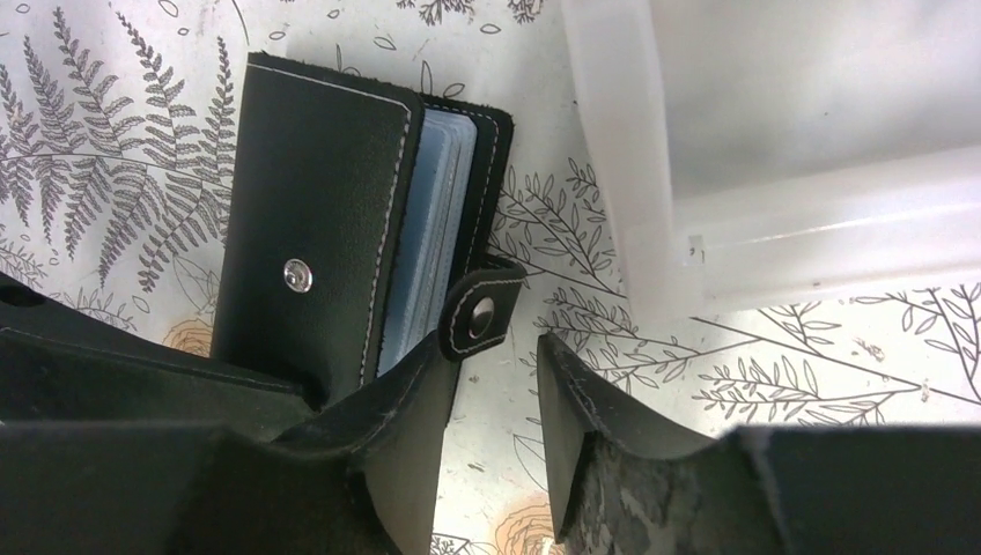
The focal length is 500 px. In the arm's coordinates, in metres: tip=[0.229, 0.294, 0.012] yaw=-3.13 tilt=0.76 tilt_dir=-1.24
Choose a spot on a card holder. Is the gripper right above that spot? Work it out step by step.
Card holder: at (329, 124)
Going straight down, the gripper lands at: (492, 344)
Error right in the image: about -0.031 m
Error up in the image: about 0.061 m
Image right, in the arm's axes = (cos(yaw), sin(yaw)) = (cos(-3.13), sin(-3.13)) = (-1.000, -0.012)
Image up, in the arm's axes = (-sin(yaw), cos(yaw)) = (0.012, -1.000)
Move = error right * image right + error up * image up = -0.031 * (-1.000, -0.012) + 0.061 * (0.012, -1.000) = (0.032, -0.061) m
Target = tip + move = (0.229, 0.294) + (0.032, -0.061) = (0.261, 0.233) m
Distance to move = sqrt(0.032^2 + (-0.061)^2) = 0.069 m
Lined up (within 0.02 m)? 0.069 >= 0.02, so no
